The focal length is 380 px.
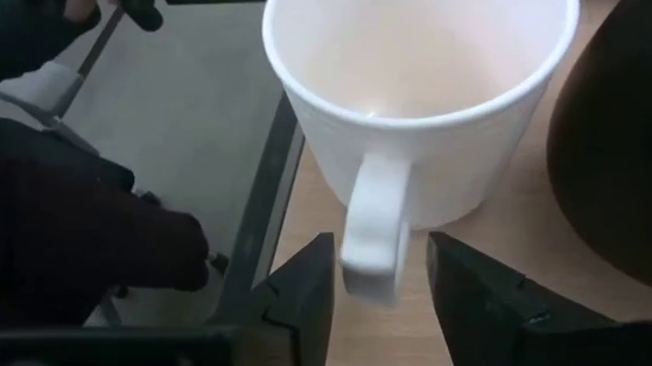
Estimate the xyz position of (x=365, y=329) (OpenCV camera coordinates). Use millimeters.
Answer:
(15, 53, 138)

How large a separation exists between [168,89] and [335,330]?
4.124 feet

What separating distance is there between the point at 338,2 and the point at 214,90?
1.142 m

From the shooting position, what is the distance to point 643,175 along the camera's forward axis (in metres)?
0.094

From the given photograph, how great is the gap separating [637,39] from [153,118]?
4.165ft

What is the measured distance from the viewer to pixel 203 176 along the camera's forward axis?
3.491 ft

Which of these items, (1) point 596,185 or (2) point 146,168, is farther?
(2) point 146,168

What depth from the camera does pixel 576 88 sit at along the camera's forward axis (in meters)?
0.114

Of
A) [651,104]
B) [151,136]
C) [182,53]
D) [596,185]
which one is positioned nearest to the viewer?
[651,104]

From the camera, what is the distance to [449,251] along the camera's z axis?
0.088m

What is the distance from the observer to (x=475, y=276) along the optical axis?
74 millimetres

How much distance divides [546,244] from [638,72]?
7.7 centimetres

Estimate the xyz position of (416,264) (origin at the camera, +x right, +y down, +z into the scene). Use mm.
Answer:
(35, 31, 144)

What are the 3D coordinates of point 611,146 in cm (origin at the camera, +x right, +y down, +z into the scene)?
(8.0, -1.0, 10.1)

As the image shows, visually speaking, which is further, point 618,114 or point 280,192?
point 280,192

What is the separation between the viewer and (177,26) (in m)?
1.356

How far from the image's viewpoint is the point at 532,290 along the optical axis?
0.067 m

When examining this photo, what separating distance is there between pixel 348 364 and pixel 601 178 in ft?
0.335

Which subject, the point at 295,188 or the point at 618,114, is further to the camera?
the point at 295,188

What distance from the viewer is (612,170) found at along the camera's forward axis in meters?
0.102

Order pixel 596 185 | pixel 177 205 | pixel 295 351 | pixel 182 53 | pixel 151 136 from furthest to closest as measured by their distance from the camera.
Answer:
1. pixel 182 53
2. pixel 151 136
3. pixel 177 205
4. pixel 596 185
5. pixel 295 351

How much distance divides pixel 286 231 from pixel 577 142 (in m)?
0.109

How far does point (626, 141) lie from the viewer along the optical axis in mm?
96
